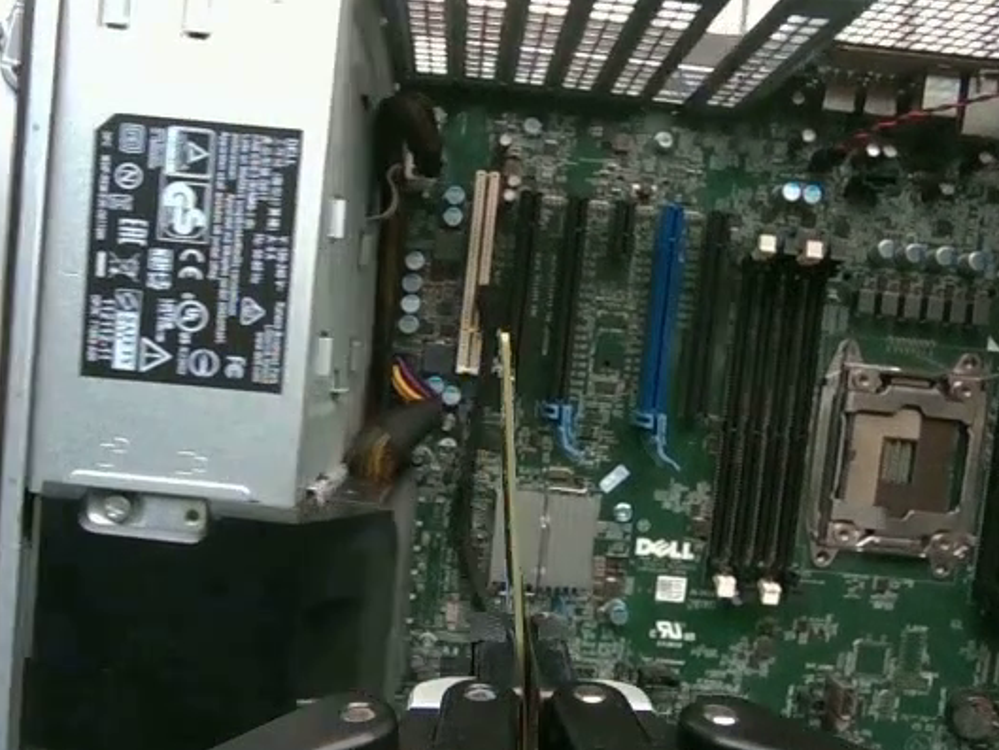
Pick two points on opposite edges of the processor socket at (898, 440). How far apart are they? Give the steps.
Physical span ≈ 8.3 cm
Endpoints: (889, 554), (904, 369)
Span in pixels = sqrt((904 - 889)^2 + (554 - 369)^2) = 186 px
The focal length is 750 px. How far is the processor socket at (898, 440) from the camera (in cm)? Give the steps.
Depth = focal length * physical span / span in pixels = 750 * 8.3 / 186 = 33.5 cm
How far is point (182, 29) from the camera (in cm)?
17.7
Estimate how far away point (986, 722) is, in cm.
33.4
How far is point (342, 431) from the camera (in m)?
0.256
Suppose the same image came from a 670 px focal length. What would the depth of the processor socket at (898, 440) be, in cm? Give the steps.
Depth = focal length * physical span / span in pixels = 670 * 8.3 / 186 = 29.9 cm
